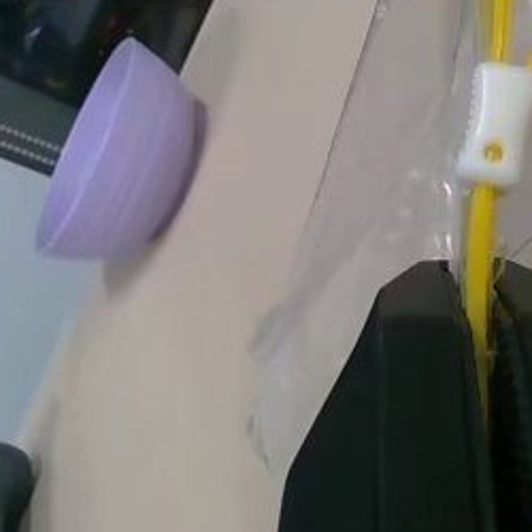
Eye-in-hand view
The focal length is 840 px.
the white slider longest dimension (mm)	12
the white slider camera depth (mm)	83
